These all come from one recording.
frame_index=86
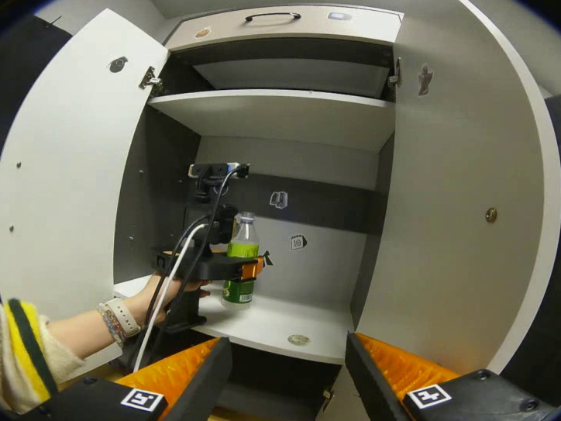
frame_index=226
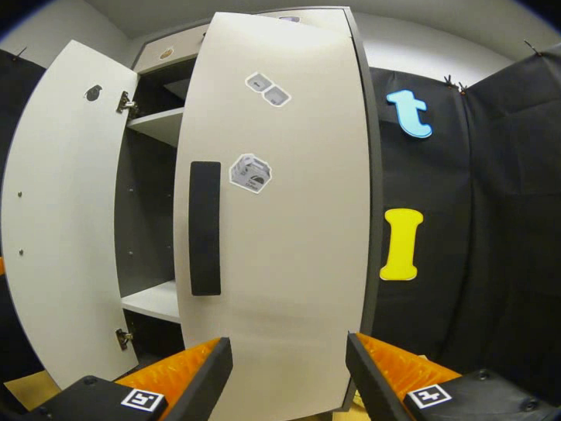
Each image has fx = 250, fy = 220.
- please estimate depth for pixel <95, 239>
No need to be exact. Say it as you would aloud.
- Thirty-eight centimetres.
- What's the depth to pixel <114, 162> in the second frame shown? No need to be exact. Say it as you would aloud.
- Forty-two centimetres.
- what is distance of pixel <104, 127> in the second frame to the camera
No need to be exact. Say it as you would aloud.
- Thirty-eight centimetres.
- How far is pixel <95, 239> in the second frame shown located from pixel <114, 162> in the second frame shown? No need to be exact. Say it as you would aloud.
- Eighteen centimetres.
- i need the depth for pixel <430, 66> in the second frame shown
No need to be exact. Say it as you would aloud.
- Ninety-six centimetres.
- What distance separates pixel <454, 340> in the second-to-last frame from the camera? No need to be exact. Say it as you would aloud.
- Nine centimetres.
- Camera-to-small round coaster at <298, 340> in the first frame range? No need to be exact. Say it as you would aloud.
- Thirty-five centimetres.
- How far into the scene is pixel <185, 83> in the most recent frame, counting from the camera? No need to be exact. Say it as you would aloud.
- Fifty-five centimetres.
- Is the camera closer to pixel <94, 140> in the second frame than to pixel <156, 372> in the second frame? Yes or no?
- No.
